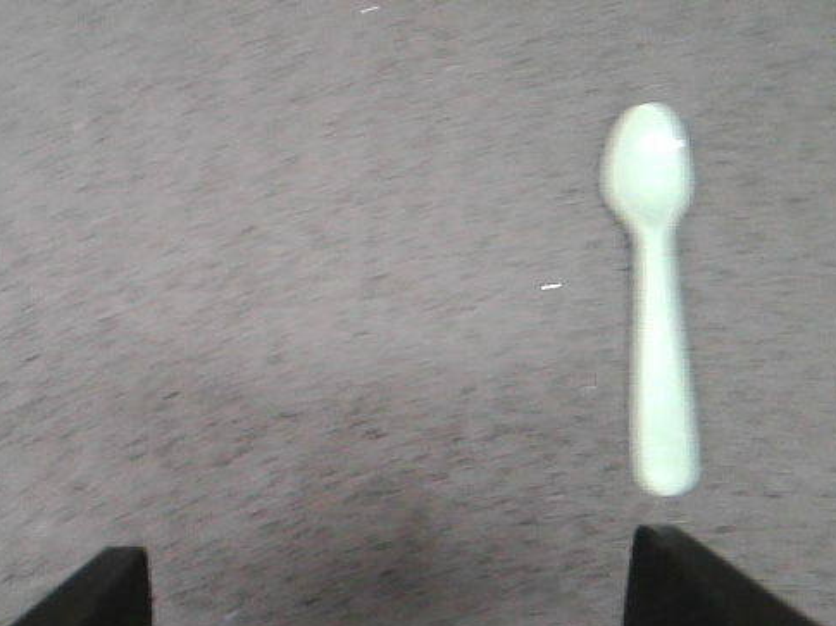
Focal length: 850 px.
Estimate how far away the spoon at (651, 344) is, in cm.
34.7
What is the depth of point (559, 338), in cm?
33.7
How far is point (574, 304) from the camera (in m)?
0.341
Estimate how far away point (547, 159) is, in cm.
35.7
